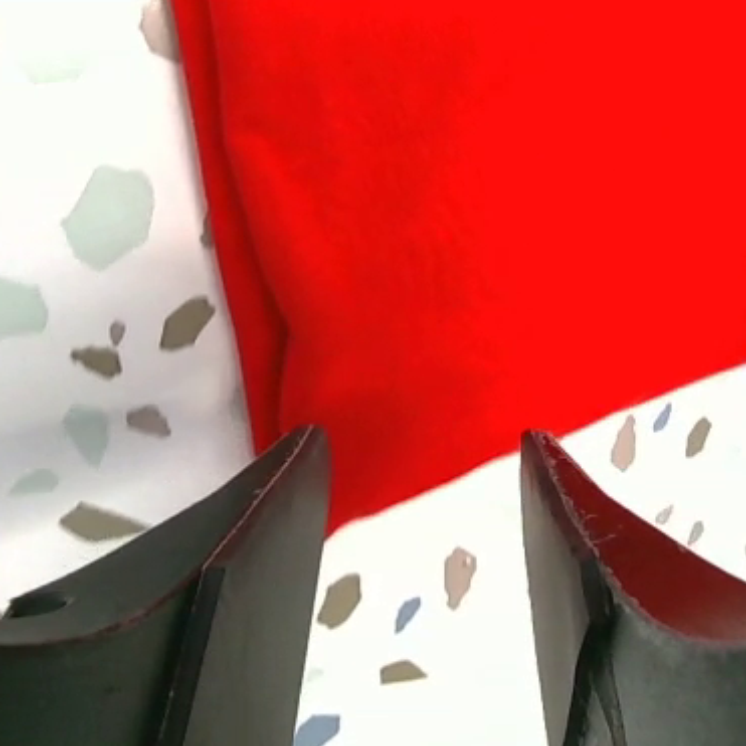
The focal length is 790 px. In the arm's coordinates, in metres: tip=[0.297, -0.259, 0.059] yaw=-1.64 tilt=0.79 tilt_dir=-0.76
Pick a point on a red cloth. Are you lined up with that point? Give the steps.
Red cloth: at (521, 75)
Where the gripper would land if it went straight down: (326, 378)
Error right in the image ≈ 0.051 m
Error up in the image ≈ 0.070 m
Image right, in the arm's axes = (cos(yaw), sin(yaw)) = (cos(-1.64), sin(-1.64)) = (-0.069, -0.998)
Image up, in the arm's axes = (-sin(yaw), cos(yaw)) = (0.998, -0.069)
Move = error right * image right + error up * image up = 0.051 * (-0.069, -0.998) + 0.070 * (0.998, -0.069) = (0.066, -0.056) m
Goal = tip + move = (0.297, -0.259) + (0.066, -0.056) = (0.363, -0.315) m
Distance to move = sqrt(0.066^2 + (-0.056)^2) = 0.087 m
Lined up (within 0.02 m)? 0.087 >= 0.02, so no
